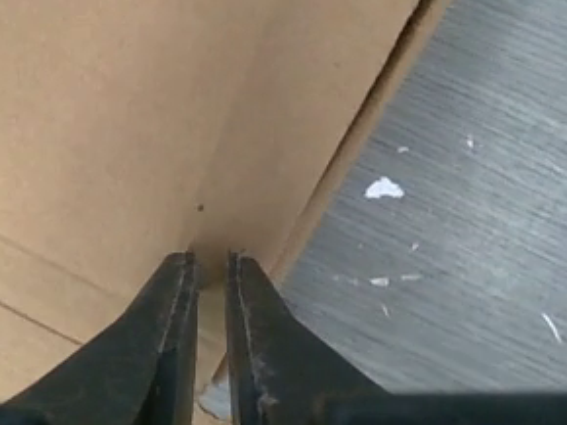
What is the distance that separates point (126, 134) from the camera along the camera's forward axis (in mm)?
150

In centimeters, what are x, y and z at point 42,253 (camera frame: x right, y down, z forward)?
(-5.1, 0.9, 15.8)

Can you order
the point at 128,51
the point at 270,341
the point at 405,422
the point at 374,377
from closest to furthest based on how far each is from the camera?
the point at 405,422
the point at 270,341
the point at 128,51
the point at 374,377

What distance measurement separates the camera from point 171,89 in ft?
0.483

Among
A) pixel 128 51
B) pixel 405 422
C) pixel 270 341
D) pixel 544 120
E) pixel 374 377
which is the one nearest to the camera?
pixel 405 422

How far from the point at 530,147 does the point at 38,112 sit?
0.453ft

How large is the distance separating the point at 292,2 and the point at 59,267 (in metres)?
0.072

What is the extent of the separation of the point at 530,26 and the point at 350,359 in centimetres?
11.1

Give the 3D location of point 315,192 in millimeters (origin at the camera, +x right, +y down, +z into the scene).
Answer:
(6, -4, 156)

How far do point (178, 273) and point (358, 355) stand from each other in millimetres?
123

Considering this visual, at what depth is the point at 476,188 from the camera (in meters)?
0.225

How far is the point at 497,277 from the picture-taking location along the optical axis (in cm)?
23.3

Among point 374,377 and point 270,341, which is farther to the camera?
point 374,377

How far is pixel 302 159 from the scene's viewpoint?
15.2cm

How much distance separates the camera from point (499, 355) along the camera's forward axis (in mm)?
240

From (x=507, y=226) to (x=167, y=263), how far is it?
0.406 feet

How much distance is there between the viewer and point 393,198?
0.227m

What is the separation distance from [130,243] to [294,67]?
4.9cm

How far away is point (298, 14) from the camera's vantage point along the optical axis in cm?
14.4

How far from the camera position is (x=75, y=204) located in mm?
155

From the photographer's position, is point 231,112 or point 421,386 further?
point 421,386

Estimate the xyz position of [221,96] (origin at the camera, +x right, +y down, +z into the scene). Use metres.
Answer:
(-0.012, -0.022, 0.148)

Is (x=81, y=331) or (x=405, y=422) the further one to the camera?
(x=81, y=331)
